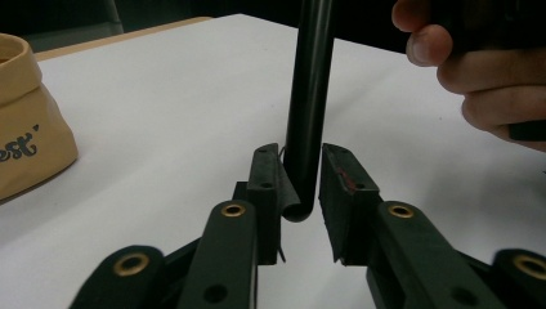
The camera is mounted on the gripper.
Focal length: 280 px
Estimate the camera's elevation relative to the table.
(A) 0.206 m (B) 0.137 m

B

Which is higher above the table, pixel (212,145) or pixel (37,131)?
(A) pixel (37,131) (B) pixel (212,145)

A

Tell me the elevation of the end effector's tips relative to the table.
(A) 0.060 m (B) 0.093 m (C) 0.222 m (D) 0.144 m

A

